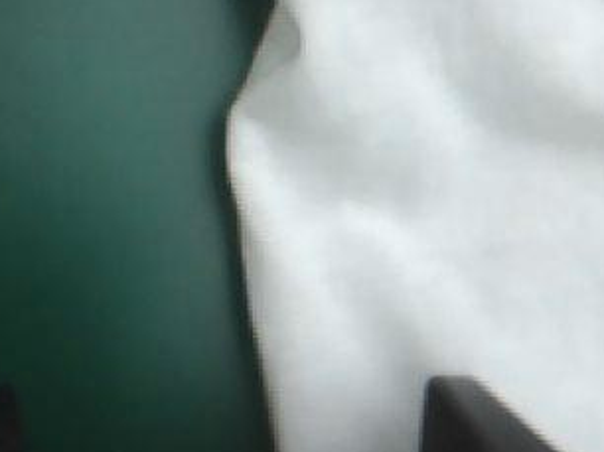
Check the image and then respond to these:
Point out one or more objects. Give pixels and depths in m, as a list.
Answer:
- T-shirt [535,164]: 0.146 m

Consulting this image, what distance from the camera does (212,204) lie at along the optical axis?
0.137m

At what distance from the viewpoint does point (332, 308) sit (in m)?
0.135

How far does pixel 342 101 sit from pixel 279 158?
0.038 feet

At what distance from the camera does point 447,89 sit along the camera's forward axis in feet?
0.462

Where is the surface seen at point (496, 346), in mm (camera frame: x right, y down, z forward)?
(27, 17, 140)

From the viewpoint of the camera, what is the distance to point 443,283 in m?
0.139

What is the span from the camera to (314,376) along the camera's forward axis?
0.135 m

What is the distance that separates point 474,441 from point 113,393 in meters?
0.053

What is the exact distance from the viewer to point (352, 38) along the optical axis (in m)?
0.134

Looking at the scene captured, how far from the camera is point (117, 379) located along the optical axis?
133mm

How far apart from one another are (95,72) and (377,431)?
6.4 cm

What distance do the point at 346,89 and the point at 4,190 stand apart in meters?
0.049

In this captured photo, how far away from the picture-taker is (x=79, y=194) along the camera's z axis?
0.133 meters

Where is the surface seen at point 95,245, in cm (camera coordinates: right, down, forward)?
(-2.8, 0.3, 13.3)
